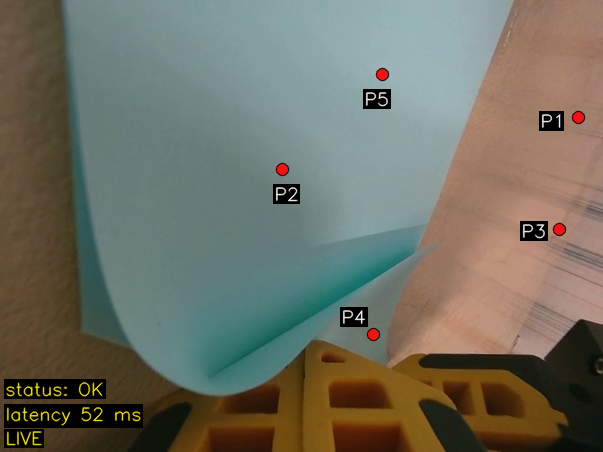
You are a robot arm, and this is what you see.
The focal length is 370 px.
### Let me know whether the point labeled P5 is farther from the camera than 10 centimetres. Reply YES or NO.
NO.

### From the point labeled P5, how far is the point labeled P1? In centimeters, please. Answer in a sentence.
My estimate is 21.8 centimetres.

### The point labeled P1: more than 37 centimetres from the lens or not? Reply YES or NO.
NO.

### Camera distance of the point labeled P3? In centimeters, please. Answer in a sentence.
Its depth is about 39.8 centimetres.

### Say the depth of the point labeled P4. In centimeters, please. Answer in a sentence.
It's 12.6 centimetres away.

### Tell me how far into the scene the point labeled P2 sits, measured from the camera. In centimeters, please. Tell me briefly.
Around 6.3 centimetres.

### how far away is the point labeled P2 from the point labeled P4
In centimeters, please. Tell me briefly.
About 8.4 centimetres apart.

